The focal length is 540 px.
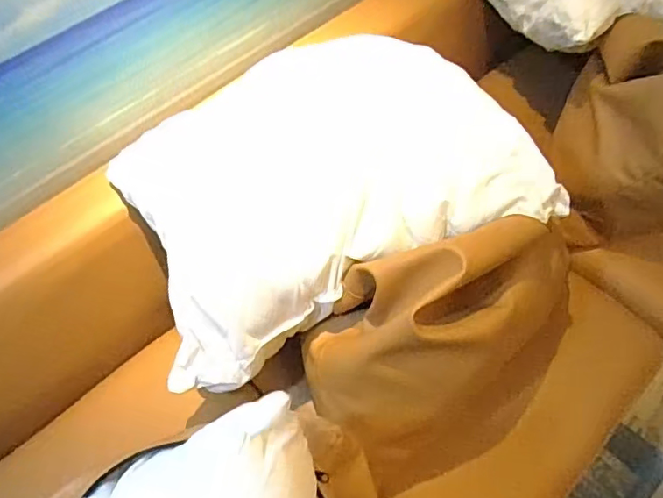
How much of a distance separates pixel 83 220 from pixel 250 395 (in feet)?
1.311

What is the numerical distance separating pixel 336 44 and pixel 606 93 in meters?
0.442

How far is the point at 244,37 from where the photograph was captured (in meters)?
0.990

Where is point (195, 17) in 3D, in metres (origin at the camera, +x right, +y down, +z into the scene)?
(-0.227, -0.384, 0.893)

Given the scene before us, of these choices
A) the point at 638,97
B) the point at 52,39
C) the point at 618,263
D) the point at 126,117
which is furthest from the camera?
the point at 618,263

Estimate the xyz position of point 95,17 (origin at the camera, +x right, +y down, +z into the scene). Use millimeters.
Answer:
(-339, -332, 763)

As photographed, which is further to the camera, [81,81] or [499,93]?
[499,93]

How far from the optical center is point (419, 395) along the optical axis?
729 millimetres

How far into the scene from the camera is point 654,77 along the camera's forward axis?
31.89 inches

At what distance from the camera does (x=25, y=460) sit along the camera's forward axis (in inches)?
36.88

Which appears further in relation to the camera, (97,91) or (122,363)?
(122,363)

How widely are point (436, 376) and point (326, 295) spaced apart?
178mm

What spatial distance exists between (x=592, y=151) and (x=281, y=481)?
791 mm

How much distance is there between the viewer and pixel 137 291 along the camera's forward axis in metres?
0.933

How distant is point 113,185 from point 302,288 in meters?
0.367

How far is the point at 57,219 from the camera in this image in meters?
0.850

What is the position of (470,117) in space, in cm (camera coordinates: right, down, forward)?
(19.9, -18.7, 77.9)

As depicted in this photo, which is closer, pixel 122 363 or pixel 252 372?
pixel 252 372

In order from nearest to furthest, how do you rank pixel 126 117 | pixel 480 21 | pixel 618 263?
pixel 126 117, pixel 618 263, pixel 480 21

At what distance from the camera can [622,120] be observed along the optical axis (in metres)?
0.854

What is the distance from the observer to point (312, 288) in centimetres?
72.3

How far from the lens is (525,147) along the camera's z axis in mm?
719

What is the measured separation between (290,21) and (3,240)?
644 millimetres
